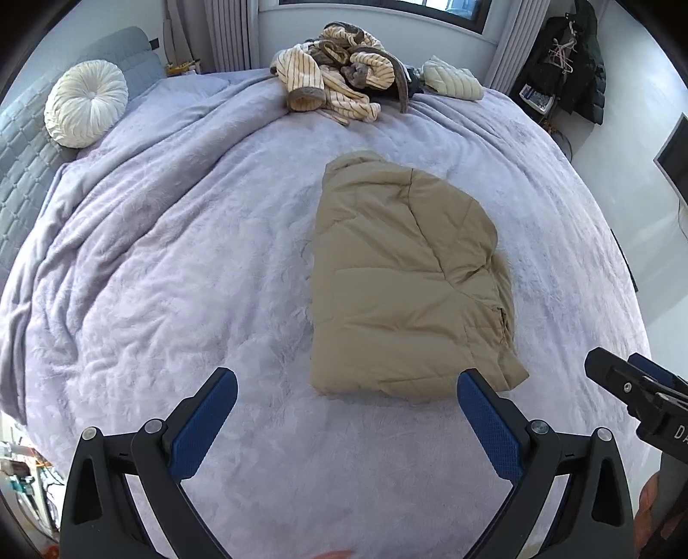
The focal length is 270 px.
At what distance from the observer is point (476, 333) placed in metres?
0.274

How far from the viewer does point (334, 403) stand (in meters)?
0.324

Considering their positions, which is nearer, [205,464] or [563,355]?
[205,464]

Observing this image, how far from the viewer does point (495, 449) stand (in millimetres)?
69

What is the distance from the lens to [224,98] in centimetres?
63.6

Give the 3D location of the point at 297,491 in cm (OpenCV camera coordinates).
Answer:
(-6.2, 25.2, 26.0)

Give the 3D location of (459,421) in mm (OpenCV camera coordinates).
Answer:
(158, 182, 316)

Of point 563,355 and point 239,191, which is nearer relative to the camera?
point 563,355

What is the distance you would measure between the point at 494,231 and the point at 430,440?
0.982 feet

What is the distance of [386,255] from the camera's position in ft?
0.957

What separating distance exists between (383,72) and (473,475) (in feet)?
3.235

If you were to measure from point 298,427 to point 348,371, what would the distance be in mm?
122

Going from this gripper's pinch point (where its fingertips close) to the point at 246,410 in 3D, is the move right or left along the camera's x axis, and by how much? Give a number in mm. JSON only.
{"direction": "left", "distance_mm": 133}

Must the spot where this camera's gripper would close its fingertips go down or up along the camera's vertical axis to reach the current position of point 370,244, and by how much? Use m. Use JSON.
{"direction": "up", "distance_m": 0.088}

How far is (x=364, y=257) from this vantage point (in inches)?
11.54

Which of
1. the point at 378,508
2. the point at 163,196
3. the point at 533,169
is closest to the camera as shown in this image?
the point at 378,508

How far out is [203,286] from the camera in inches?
15.58

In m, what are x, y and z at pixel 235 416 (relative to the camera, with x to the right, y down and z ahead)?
(-0.147, 0.167, 0.303)

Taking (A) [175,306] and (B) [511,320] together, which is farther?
(A) [175,306]

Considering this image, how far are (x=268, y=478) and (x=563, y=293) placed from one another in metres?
0.633

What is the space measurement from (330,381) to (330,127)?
63.6cm

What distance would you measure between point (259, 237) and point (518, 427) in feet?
1.502

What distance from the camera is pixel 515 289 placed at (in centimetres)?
42.5

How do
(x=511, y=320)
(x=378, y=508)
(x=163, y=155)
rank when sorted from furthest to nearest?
(x=163, y=155)
(x=511, y=320)
(x=378, y=508)

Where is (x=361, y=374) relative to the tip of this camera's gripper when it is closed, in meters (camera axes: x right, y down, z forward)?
(0.015, 0.048, 0.125)

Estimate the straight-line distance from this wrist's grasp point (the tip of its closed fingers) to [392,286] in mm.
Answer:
164

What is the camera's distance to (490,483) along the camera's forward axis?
0.265m
